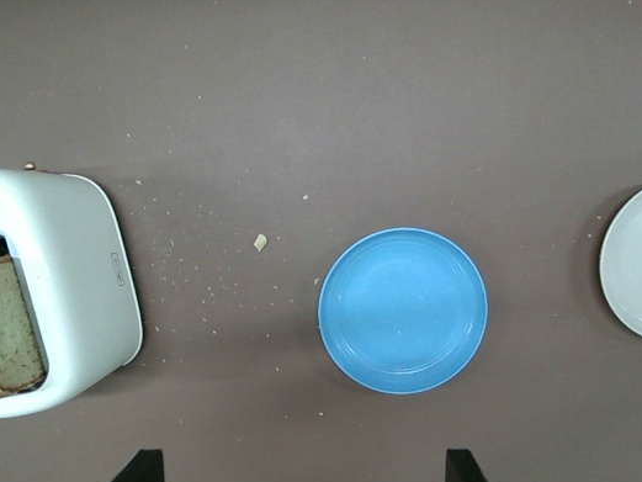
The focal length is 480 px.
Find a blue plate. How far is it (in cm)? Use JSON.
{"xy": [402, 301], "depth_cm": 57.4}
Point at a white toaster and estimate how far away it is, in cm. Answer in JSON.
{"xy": [54, 221], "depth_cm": 43.0}
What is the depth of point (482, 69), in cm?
54.5
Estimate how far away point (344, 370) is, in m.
0.571
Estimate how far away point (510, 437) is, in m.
0.606
